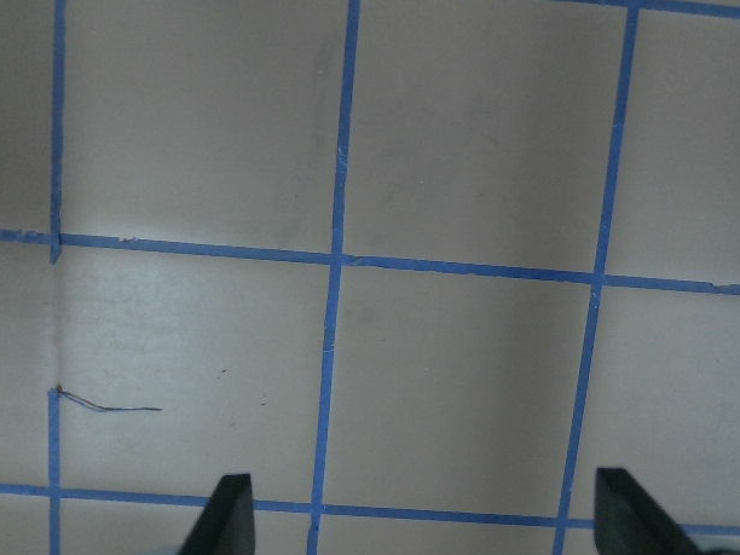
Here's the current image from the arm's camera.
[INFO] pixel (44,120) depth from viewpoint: 0.482m
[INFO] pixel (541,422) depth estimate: 0.527m
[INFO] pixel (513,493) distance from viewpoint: 0.538m
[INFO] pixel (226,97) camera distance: 0.481m
